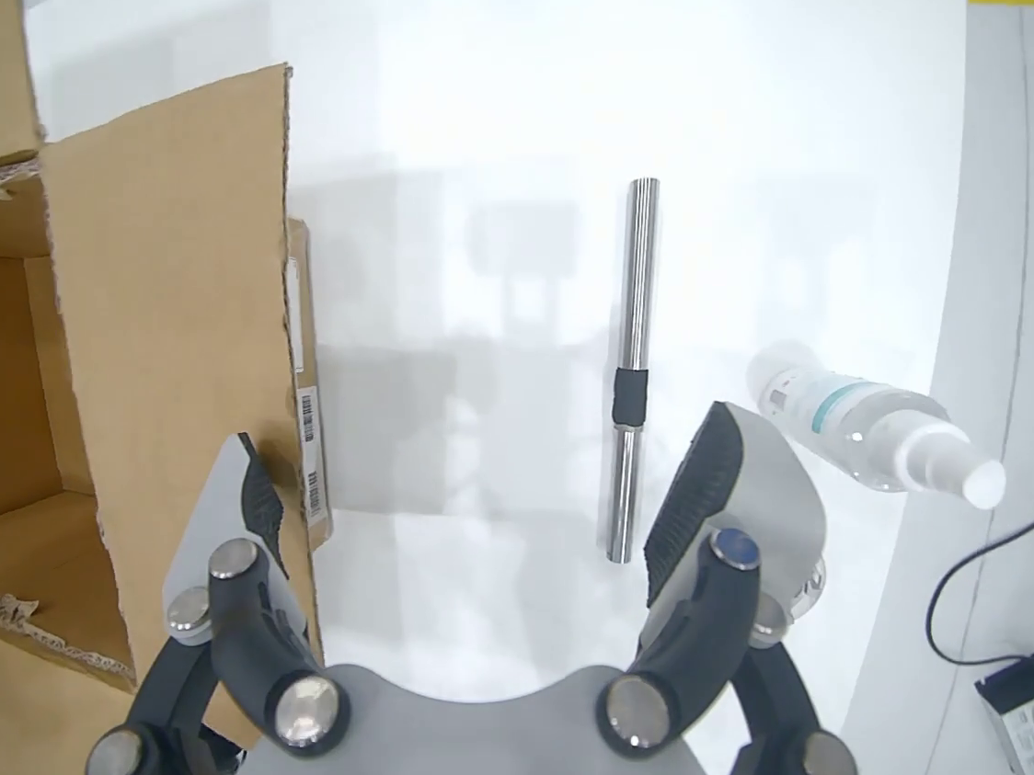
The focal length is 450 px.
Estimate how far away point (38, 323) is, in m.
0.387
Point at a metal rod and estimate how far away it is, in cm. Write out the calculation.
Location: (631, 362)
Opposite edges: (619, 563), (643, 178)
Size in the image = √((643 - 619)² + (563 - 178)²) = 386 px
Physical size ≈ 23.3 cm
Depth = focal length · physical size / size in the image = 450 · 23.3 / 386 = 27.2 cm
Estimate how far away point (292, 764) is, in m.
0.059
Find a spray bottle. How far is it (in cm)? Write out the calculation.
Location: (856, 430)
Opposite edges: (856, 480), (894, 387)
Size in the image = √((894 - 856)² + (480 - 387)²) = 100 px
Physical size ≈ 3.9 cm
Depth = focal length · physical size / size in the image = 450 · 3.9 / 100 = 17.6 cm
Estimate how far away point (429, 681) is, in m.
0.357
